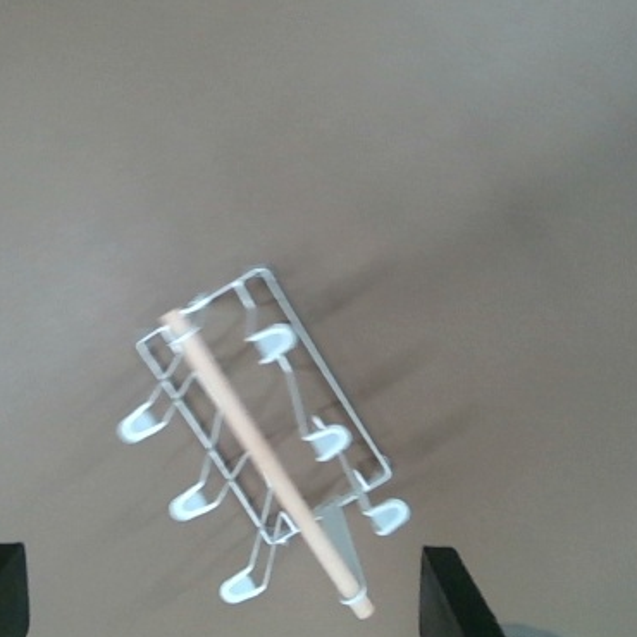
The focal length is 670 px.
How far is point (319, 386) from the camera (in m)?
0.612
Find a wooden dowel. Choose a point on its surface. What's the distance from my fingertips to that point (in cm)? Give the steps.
Where the fingertips would meet: at (223, 586), depth: about 16.4 cm
Wooden dowel: at (197, 353), depth: about 42.8 cm
Forward = object depth - fingertip depth = 42.8 - 16.4 = 26.4 cm
Right of the fingertips: about -3.3 cm
Down from the fingertips: about -5.0 cm
Straight-line distance = sqrt(forward^2 + right^2 + down^2) = sqrt(26.4^2 + (-3.3)^2 + (-5.0)^2) = 27.1 cm
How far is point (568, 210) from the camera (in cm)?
59.3
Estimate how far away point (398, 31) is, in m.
0.568
